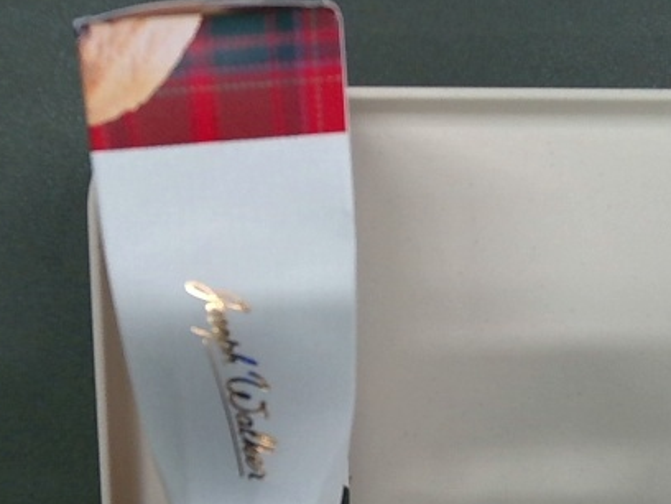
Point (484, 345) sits 19.6 centimeters from the camera.
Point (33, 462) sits 19.4 centimeters from the camera.
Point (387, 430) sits 19.5 centimeters from the camera.
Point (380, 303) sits 19.3 centimeters from the camera.
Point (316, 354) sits 10.0 centimeters from the camera.
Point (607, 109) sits 19.5 centimeters from the camera.
